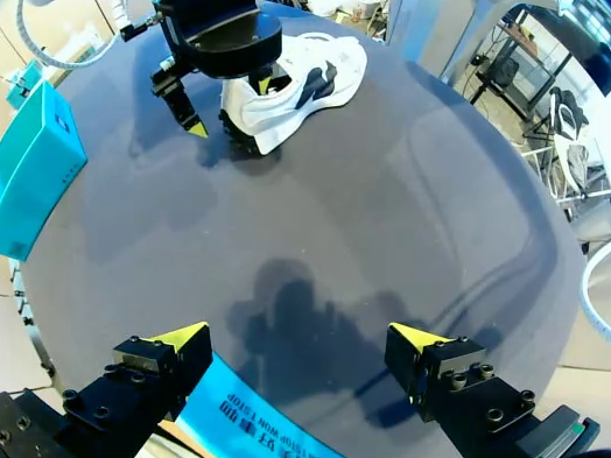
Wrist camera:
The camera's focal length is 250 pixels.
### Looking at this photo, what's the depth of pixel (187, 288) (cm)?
The depth is 28.2 centimeters.

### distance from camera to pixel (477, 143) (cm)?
Roughly 36.0 centimeters.

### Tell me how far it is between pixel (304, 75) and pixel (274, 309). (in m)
I get 0.293 meters.

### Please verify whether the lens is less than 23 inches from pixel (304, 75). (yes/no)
yes

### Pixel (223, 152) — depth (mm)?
Roughly 336 millimeters.

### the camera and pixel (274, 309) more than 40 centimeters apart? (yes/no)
no

